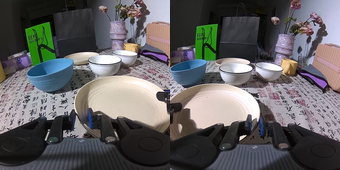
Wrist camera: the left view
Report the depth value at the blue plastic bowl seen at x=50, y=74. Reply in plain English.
I'd say 8.9 inches.
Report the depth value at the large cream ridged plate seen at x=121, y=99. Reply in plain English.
I'd say 8.2 inches.
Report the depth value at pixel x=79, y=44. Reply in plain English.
I'd say 24.4 inches.
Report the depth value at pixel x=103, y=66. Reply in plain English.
I'd say 11.3 inches.
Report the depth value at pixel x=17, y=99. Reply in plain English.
I'd say 10.6 inches.
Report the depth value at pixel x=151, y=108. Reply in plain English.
I'd say 6.6 inches.
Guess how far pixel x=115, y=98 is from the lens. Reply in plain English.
I'd estimate 8.5 inches.
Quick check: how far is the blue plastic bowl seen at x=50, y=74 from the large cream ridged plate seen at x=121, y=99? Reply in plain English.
Straight line: 7.0 inches.
